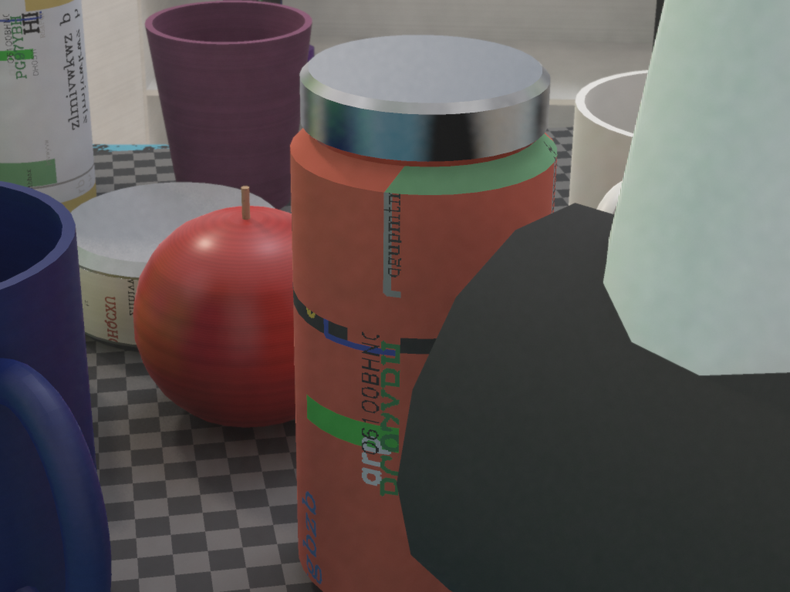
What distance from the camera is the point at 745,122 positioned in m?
0.237

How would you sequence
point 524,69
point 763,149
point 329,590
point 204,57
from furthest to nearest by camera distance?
point 204,57 > point 329,590 > point 524,69 > point 763,149

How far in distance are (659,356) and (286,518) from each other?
21.0 centimetres

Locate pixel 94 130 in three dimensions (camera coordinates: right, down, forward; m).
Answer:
(-0.370, -0.204, 1.855)

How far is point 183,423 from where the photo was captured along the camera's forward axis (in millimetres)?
488

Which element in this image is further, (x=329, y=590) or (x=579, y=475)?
(x=329, y=590)

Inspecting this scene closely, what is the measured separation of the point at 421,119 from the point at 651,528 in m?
0.124

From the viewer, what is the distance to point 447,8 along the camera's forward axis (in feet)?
7.033

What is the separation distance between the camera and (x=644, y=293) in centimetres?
25.2

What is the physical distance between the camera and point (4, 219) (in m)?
0.384

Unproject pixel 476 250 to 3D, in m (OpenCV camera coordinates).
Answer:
(0.019, -0.010, 0.345)

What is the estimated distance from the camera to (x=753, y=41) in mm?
236

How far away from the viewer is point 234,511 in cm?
44.2

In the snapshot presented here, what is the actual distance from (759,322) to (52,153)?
0.393 meters

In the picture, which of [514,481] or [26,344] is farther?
[26,344]

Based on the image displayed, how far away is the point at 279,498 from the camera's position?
0.448m

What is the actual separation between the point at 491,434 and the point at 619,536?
30 millimetres

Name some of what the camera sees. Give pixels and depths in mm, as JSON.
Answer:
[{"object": "jar", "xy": [393, 264], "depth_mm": 345}]
